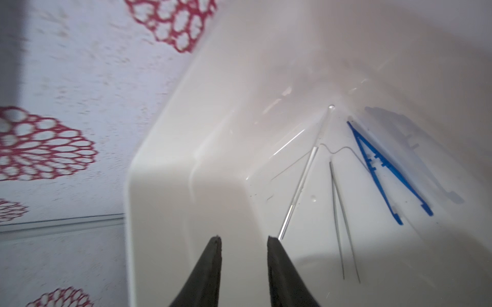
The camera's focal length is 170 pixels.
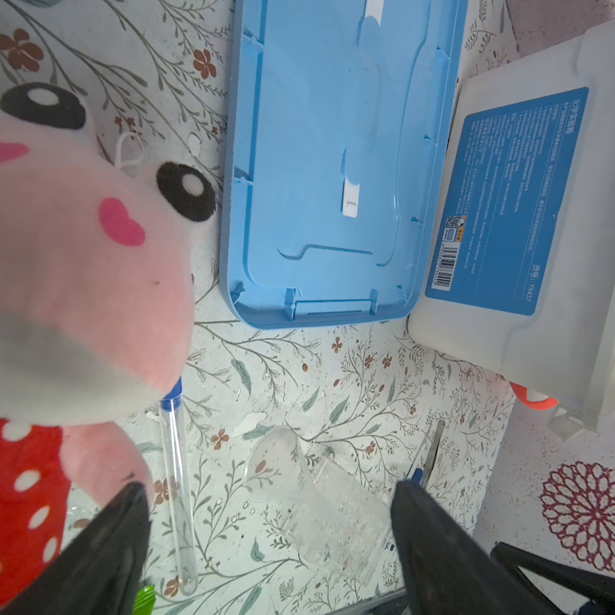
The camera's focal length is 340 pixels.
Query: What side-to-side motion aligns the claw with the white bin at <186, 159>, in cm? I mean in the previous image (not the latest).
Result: left: 6.8
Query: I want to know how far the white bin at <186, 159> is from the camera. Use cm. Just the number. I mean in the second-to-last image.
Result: 20.8
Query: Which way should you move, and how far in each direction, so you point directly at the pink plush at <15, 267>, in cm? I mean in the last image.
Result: left: 7.0 and up: 5.4
